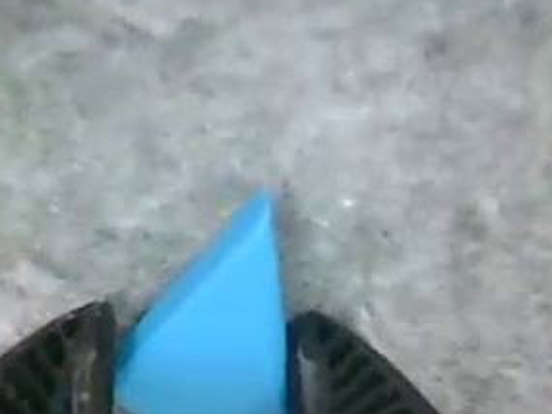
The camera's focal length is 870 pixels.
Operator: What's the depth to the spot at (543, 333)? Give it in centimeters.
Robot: About 12.2 centimeters
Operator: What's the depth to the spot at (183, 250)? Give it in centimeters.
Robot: About 11.6 centimeters
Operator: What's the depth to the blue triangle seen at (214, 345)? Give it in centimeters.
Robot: About 11.6 centimeters
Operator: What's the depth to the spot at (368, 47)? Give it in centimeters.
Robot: About 10.2 centimeters
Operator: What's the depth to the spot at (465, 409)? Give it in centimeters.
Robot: About 12.8 centimeters
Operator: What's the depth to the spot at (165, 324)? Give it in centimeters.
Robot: About 11.5 centimeters
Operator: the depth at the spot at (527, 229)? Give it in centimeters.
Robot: About 11.4 centimeters
